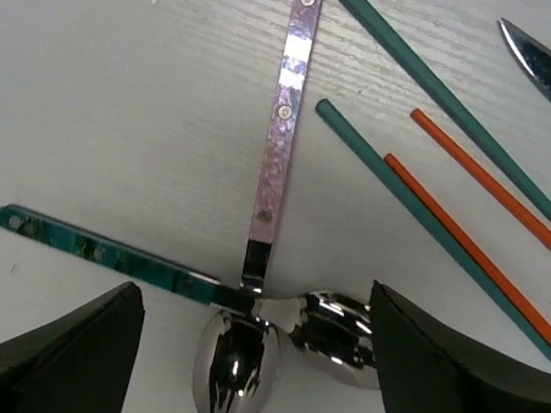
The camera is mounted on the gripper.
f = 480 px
[request] I'd like the distance from the camera to the surface at (328, 191). [inches]
[reply] 8.7 in
[request] Tell me the distance from the camera to the surface at (72, 323). [inches]
[reply] 4.1 in
[request] the depth at the surface at (170, 128)? [inches]
[reply] 8.8 in
[request] 20 in: is the surface at (57, 61) farther than that from the camera?
[reply] no
[request] Estimate the camera's range to the surface at (107, 279). [inches]
[reply] 9.5 in
[request] what depth is the surface at (49, 236) at
[inches]
[reply] 9.2 in
[request] What's the camera depth reading for the surface at (166, 261)? [inches]
[reply] 9.1 in
[request] Straight-line distance, the surface at (166, 261) to the surface at (49, 236)? [inches]
[reply] 2.3 in
